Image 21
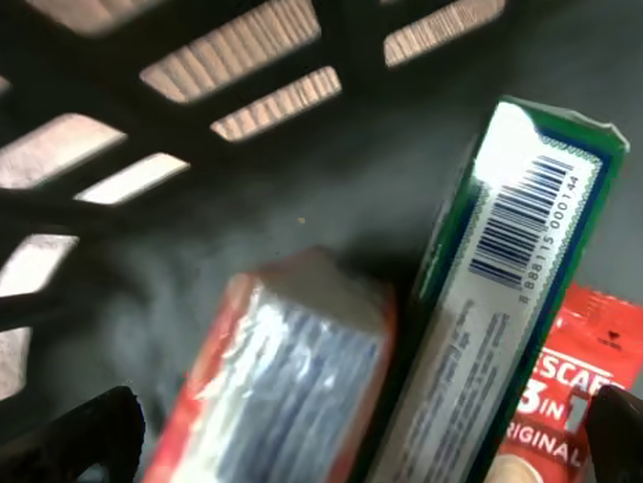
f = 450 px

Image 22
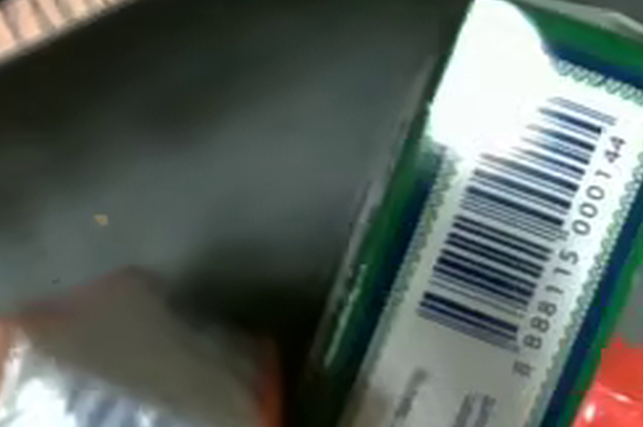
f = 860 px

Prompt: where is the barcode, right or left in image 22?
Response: right

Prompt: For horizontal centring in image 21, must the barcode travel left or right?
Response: left

